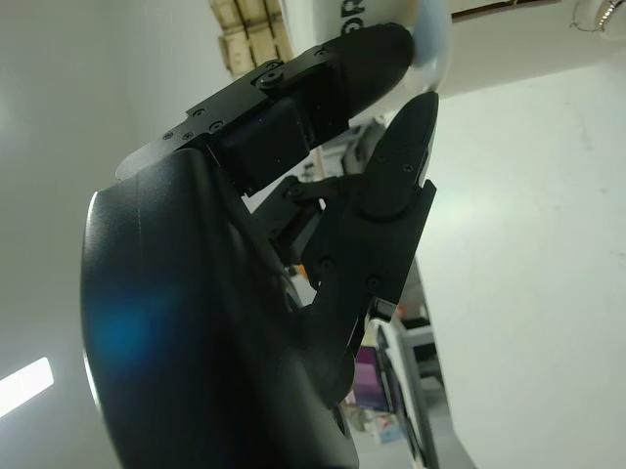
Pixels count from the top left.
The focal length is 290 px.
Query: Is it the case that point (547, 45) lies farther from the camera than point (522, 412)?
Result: Nope
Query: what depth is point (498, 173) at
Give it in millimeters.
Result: 277mm
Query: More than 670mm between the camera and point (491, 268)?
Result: Nope
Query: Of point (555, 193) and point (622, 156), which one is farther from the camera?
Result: Point (555, 193)
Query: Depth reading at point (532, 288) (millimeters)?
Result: 268mm
